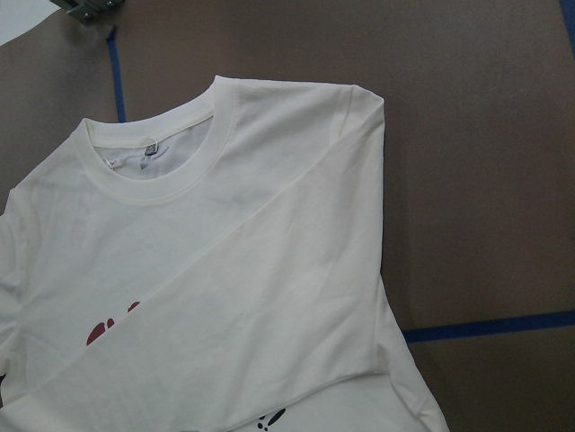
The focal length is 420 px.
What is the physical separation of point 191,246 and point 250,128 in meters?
0.123

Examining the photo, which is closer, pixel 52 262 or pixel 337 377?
pixel 337 377

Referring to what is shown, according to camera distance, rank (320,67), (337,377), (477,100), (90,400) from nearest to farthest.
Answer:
1. (477,100)
2. (337,377)
3. (320,67)
4. (90,400)

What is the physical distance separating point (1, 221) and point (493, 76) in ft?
1.766

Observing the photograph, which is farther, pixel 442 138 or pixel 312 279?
pixel 312 279

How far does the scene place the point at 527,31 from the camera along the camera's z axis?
0.298 metres

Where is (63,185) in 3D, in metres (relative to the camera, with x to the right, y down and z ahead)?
(-0.249, -0.032, 0.458)

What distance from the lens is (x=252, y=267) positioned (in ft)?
1.202

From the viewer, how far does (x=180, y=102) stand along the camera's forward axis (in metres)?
0.408

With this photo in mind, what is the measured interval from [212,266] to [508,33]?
30.3 cm

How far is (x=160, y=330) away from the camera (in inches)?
15.68

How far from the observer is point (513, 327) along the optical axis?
0.291 m

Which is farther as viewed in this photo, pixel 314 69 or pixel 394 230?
pixel 314 69

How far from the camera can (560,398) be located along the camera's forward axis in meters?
0.278

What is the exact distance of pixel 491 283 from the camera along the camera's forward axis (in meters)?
0.298

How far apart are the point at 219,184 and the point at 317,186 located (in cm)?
9.5

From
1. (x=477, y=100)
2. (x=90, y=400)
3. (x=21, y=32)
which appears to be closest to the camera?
(x=477, y=100)

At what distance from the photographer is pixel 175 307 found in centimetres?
39.4

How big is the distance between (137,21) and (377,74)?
266 millimetres

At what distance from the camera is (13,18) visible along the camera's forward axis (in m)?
0.512

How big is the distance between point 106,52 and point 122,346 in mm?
309

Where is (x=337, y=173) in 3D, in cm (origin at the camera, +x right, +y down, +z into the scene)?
(4.0, -3.4, 34.1)

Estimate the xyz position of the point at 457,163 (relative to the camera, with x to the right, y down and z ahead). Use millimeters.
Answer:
(126, -38, 311)
